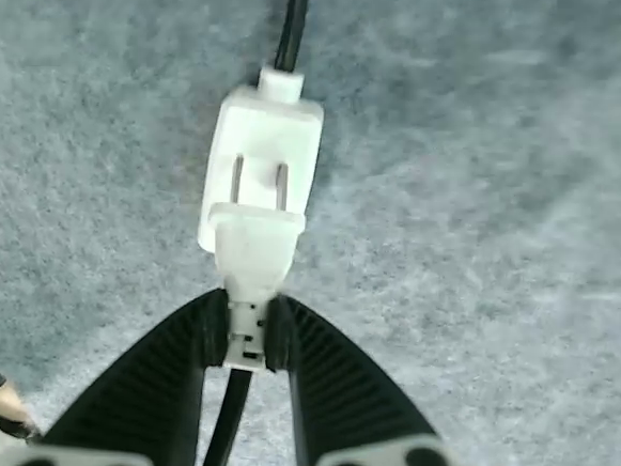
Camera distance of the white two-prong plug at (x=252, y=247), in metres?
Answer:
0.126
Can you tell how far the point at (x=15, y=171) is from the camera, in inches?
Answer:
6.7
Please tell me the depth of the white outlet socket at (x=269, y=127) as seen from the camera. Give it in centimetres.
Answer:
13.5
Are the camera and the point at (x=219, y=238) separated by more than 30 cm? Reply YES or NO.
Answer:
NO
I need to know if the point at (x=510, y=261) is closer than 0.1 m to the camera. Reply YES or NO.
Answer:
NO
